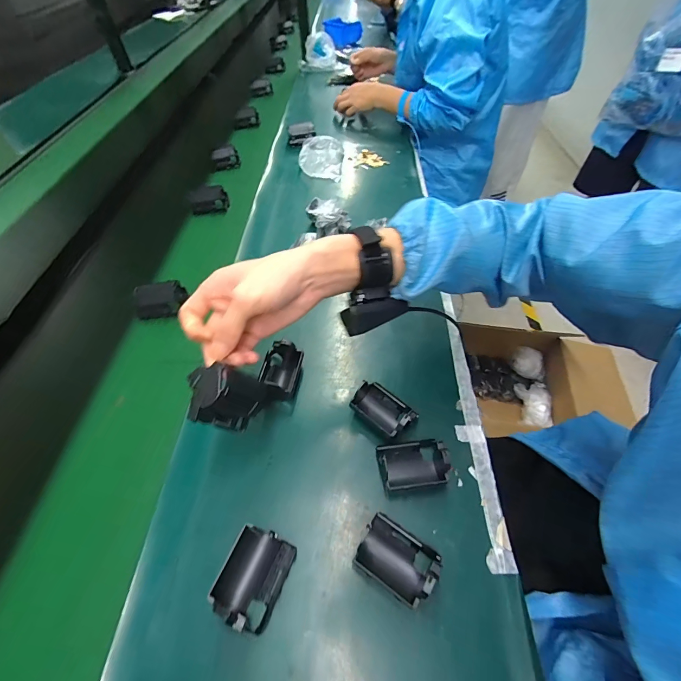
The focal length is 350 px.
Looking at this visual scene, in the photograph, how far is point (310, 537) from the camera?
347 millimetres

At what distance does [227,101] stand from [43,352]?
1.06 m

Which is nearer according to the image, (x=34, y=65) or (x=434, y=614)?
(x=434, y=614)

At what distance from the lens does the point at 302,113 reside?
102.6 cm

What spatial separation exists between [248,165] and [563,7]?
3.671 feet

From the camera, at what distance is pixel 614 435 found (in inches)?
17.89

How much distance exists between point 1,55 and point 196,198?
1.75 meters

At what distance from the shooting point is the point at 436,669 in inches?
11.69

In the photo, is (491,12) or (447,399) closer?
(447,399)

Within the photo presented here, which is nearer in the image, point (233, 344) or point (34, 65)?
point (233, 344)

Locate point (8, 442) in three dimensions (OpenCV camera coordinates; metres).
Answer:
(-0.656, 0.201, 0.690)

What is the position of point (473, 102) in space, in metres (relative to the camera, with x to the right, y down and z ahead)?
(0.302, -0.541, 0.792)

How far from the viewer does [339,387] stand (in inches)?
17.83

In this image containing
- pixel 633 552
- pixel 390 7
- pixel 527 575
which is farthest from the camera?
pixel 390 7

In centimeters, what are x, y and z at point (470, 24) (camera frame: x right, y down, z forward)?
(26.5, -64.4, 71.1)

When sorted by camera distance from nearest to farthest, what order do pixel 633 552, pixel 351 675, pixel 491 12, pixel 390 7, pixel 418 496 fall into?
pixel 633 552
pixel 351 675
pixel 418 496
pixel 491 12
pixel 390 7

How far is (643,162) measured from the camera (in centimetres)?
100.1

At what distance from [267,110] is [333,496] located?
1091mm

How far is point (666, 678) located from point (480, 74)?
996 millimetres

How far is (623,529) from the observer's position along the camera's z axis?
0.896 ft

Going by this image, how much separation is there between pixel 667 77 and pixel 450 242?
94.9 cm

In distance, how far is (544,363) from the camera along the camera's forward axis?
3.485ft

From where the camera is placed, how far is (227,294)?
0.32m
